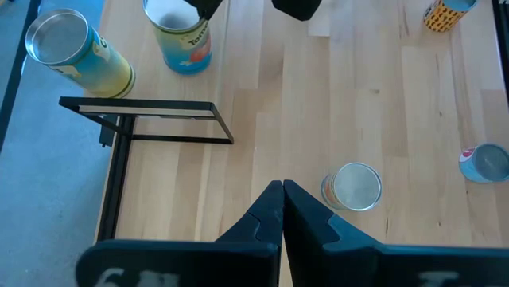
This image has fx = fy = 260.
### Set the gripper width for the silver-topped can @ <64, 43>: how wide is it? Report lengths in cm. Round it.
6

